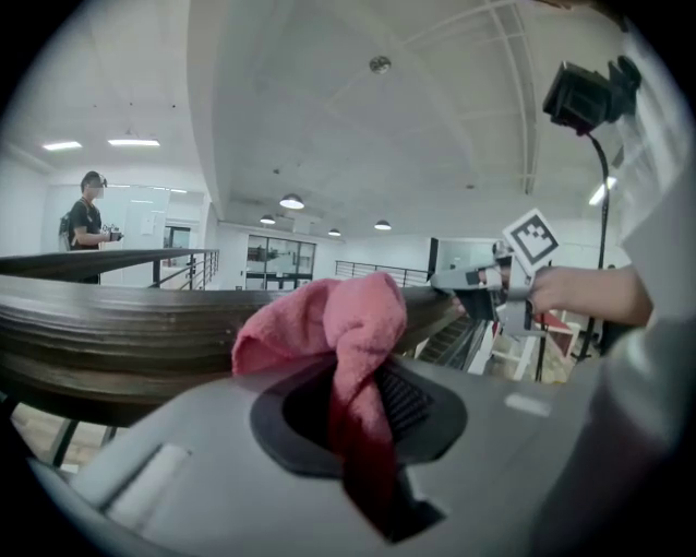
Is point (406, 157) more distant from the camera than 5 m?
A. Yes B. No
B.
how far away is point (207, 237) from the camera in this shot
A. 3.35 m B. 1.57 m C. 7.12 m
A.
Determine whether point (488, 167) or point (366, 185) is closer to the camera.
A. point (488, 167) B. point (366, 185)
A.
the depth at point (311, 173)?
A. 2.07 m B. 4.15 m C. 16.78 m D. 8.35 m
B.
Next, the distance between point (406, 157) and point (363, 239).
A. 1.58 m B. 4.61 m C. 2.70 m
B.
What's the distance to point (370, 220) from the camera position?
A. 6.73 m B. 29.30 m C. 14.04 m D. 61.15 m
A.
Give me the range from the camera to point (363, 239).
A. 13.31 m B. 7.61 m
B.
